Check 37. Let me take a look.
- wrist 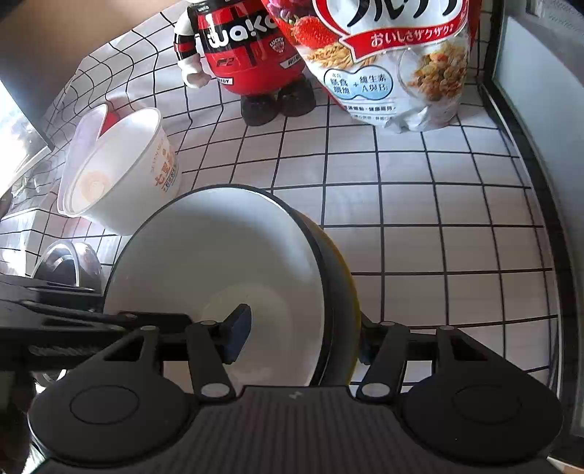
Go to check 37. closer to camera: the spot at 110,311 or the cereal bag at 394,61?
The spot at 110,311.
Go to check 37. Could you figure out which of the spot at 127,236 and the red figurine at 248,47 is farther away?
The spot at 127,236.
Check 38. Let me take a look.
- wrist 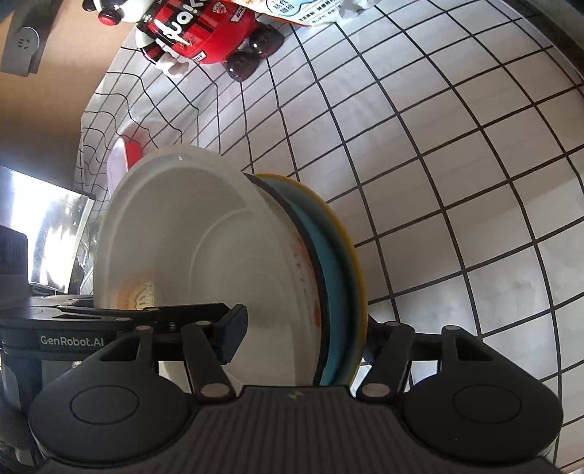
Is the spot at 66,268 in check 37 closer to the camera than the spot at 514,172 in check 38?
No.
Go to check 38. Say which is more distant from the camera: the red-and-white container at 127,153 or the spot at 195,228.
The red-and-white container at 127,153.
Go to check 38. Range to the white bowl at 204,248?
15.2 cm.
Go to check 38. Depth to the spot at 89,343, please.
9.2 cm.
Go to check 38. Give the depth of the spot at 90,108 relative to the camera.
32.6 cm.
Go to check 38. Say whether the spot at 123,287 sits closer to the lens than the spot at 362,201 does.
Yes.
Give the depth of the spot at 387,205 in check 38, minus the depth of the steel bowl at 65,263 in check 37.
-6.0 cm.
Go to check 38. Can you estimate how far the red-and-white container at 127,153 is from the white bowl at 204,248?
34.2 cm.
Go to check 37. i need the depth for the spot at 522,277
15.6 cm.
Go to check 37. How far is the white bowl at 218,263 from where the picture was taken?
15.5 cm.
